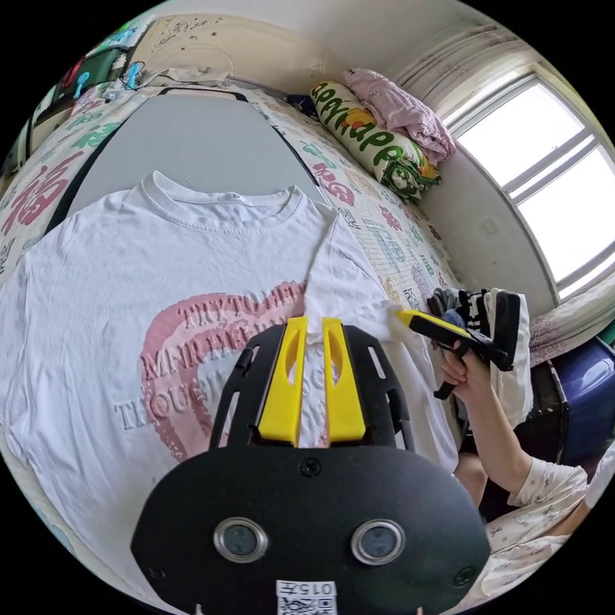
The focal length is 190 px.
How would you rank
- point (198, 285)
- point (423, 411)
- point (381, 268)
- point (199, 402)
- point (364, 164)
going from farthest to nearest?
point (364, 164), point (381, 268), point (423, 411), point (198, 285), point (199, 402)

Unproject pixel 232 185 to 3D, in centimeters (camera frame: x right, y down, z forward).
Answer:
(-17.5, -28.3, 38.6)

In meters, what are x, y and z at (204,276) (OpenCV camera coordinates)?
(-0.157, -0.048, 0.272)

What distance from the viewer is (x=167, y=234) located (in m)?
0.264

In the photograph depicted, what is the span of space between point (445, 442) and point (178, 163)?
1.063 m

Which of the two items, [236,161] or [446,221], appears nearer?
[236,161]

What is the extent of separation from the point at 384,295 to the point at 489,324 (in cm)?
41.5

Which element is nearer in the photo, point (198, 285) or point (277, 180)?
point (198, 285)

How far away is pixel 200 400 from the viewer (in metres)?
0.203

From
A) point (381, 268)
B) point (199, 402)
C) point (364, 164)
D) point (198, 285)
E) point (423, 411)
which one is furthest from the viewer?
point (364, 164)

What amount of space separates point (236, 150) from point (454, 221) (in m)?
1.868

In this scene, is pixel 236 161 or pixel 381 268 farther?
pixel 381 268

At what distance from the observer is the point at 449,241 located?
1491mm

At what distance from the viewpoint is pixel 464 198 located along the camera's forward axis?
4.131 feet

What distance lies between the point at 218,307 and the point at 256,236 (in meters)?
0.166

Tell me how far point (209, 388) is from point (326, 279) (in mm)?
292

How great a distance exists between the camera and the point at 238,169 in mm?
424

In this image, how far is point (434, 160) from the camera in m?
1.204

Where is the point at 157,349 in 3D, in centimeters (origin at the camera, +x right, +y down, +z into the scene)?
(-19.1, 5.1, 20.0)

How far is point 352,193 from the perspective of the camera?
30.37 inches

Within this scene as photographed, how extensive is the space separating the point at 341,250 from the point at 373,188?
922mm

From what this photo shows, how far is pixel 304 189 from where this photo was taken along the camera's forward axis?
20.77 inches

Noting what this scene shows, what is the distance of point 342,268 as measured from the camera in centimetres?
44.3
